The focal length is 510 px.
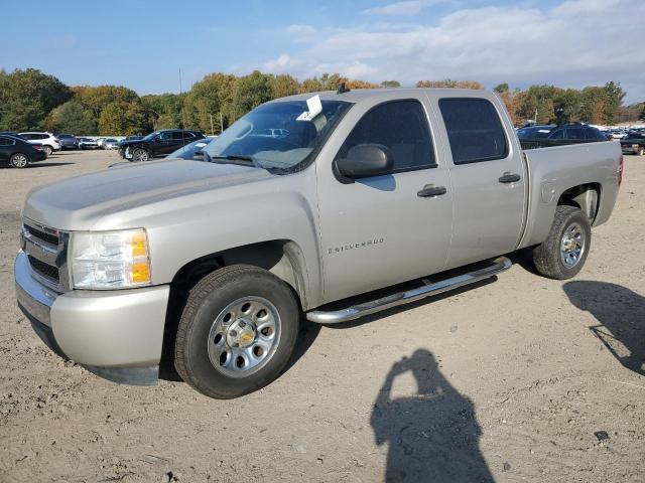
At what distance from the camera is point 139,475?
8.76ft

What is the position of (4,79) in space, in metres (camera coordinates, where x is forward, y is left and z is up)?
(77.62, 47.93, 24.38)

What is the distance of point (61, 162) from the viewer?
28859mm

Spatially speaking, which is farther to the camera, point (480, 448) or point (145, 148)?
point (145, 148)

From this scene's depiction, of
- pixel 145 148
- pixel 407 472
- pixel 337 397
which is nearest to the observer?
pixel 407 472

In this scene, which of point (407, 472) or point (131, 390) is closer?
point (407, 472)

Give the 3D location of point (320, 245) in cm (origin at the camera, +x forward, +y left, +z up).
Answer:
(349, 1, -2)

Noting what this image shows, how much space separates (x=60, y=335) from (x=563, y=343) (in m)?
3.65

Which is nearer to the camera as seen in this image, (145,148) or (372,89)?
(372,89)

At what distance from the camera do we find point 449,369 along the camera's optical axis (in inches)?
147

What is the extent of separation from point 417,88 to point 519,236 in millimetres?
1738

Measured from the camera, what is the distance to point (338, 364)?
3824mm

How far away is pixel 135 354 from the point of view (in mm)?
2918

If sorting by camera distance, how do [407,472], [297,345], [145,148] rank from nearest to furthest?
[407,472] < [297,345] < [145,148]

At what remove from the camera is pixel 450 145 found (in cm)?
427

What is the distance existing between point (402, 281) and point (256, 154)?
5.06ft

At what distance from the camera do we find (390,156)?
3.48 metres

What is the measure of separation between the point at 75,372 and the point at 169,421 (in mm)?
1015

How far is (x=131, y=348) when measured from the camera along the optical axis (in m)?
2.88

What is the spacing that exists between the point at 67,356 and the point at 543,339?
353cm

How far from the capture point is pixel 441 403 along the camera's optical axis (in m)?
3.30

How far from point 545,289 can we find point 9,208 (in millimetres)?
10307

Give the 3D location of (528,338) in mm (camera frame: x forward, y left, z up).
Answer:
(4246, -1699, -802)
